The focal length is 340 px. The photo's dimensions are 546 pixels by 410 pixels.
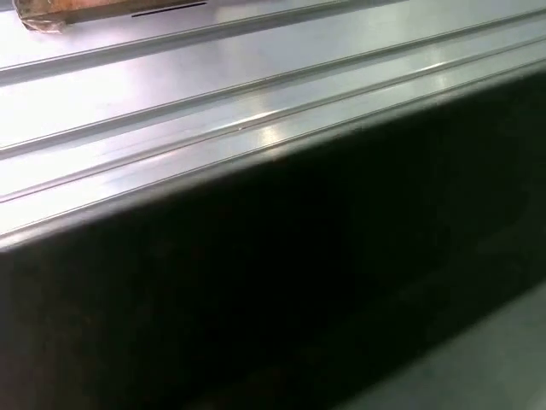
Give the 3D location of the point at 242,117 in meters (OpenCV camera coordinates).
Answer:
(-0.017, -0.055, 0.205)

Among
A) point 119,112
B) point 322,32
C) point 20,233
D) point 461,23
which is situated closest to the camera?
point 20,233

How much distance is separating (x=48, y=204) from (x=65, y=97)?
0.057 m

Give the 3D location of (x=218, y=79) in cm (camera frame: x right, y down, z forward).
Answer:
(-3.1, -7.6, 20.0)

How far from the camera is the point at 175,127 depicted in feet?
0.635

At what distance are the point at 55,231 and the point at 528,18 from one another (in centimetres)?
37.1

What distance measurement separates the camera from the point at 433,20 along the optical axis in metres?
0.246

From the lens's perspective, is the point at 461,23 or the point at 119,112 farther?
the point at 461,23

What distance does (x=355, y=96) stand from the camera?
0.227 m

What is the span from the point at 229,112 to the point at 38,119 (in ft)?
0.328

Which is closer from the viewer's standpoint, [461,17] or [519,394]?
[519,394]

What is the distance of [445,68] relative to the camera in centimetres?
25.0

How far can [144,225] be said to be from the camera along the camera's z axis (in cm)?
16.9

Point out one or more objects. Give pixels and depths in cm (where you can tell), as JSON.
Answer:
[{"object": "slatted table", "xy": [212, 84], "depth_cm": 19.9}, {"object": "dark case wall", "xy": [299, 281]}]

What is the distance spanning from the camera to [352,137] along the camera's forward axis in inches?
8.16

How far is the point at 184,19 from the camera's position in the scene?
0.197 meters

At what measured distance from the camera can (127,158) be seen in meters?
0.186

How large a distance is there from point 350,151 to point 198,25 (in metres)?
0.117
